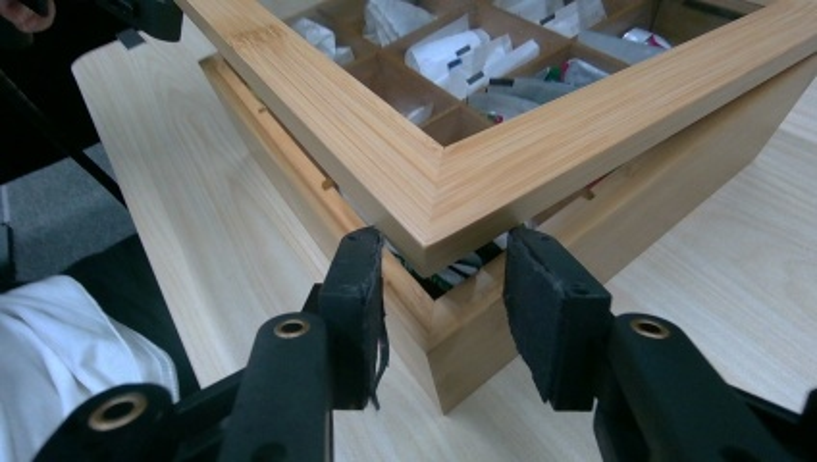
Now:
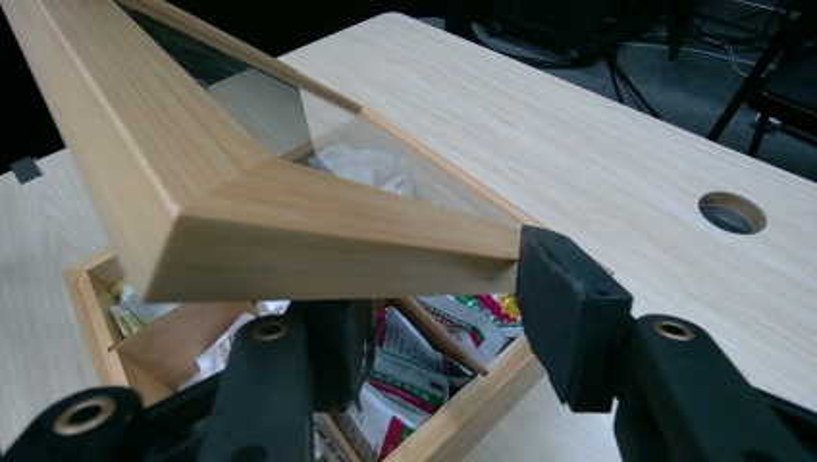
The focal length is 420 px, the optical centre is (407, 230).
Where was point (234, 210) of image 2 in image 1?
moved
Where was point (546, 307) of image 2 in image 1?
on the gripper
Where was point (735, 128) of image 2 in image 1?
out of view
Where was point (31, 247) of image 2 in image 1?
[145, 97]
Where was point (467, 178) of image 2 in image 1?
out of view
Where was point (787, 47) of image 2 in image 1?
out of view
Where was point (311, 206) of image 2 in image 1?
moved
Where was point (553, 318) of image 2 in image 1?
on the gripper
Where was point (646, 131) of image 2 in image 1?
out of view
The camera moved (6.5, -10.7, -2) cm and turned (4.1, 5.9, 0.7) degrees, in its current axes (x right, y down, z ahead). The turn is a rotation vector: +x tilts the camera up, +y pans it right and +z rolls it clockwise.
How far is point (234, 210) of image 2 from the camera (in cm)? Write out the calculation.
In image 1: it moved, so can't triangulate
Depth by eye ≈ 5.6 cm
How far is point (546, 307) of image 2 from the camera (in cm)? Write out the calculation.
In image 1: it moves with the camera, so can't triangulate
Depth by eye ≈ 8.3 cm
